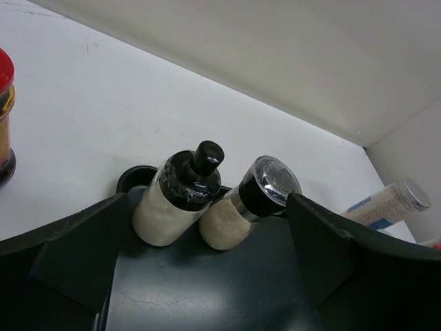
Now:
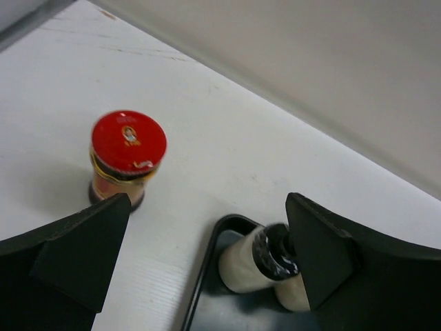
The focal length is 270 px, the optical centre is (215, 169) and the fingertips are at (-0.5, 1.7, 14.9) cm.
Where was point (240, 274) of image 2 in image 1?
[158, 222]
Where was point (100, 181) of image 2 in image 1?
out of view
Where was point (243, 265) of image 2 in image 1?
[158, 210]
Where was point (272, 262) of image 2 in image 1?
[182, 188]
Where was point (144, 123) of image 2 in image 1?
out of view
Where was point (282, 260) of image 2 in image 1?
[195, 186]
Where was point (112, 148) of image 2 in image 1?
out of view
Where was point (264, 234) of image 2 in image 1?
[169, 163]
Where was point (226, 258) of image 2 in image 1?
[139, 212]
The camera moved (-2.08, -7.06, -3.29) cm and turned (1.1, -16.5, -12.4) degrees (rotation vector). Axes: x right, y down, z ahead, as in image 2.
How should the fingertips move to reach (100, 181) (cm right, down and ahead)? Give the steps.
Match in image 1: out of view, so can't triangulate
Estimated depth ≈ 26.1 cm
Right of the camera = (x − centre x) × depth ÷ focal length = (100 − 215) × 26.1 ÷ 270 = -11.1 cm
Down from the camera = (y − centre y) × depth ÷ focal length = (181 − 169) × 26.1 ÷ 270 = 1.2 cm
Offset = (right, down, depth) − fingertips = (-11.1, 1.2, 26.1) − (-0.5, 1.7, 14.9) = (-10.6, -0.5, 11.2) cm
Would the fingertips close on that exact spot? no
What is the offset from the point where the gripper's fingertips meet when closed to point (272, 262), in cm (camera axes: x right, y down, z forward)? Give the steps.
Match in image 1: (182, 188)
Lens distortion: small
Without the rotation = (182, 188) rotated by (-1.1, 16.5, 12.4) degrees = (256, 194)
Disparity in y = 194 − 262 = -68 px
Pixels from centre = 194 − 169 = 25 px
Depth = (focal length × move down − pixels from centre × move ahead) ÷ disparity = (270 × (-7.06) − 25 × (-3.29)) ÷ (-68) = (-1906.2 − (-82.25)) ÷ (-68) = -1823.95 ÷ (-68) = 26.8 cm
Right of the camera = (x − centre x) × depth ÷ focal length = (272 − 215) × 26.8 ÷ 270 = 5.7 cm
Down from the camera = (y − centre y) × depth ÷ focal length = (262 − 169) × 26.8 ÷ 270 = 9.2 cm
Offset = (right, down, depth) − fingertips = (5.7, 9.2, 26.8) − (-0.5, 1.7, 14.9) = (6.2, 7.5, 11.9) cm
Would the fingertips close on that exact spot? no
